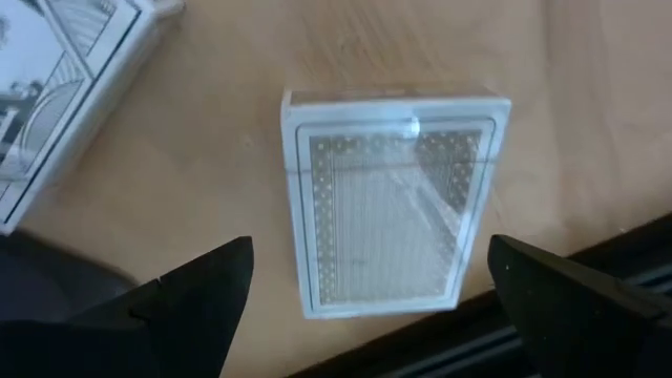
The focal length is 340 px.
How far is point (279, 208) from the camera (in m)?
0.13
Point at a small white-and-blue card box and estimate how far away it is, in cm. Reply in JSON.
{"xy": [394, 200], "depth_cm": 11.9}
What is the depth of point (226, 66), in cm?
10.3
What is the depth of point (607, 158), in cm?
13.4
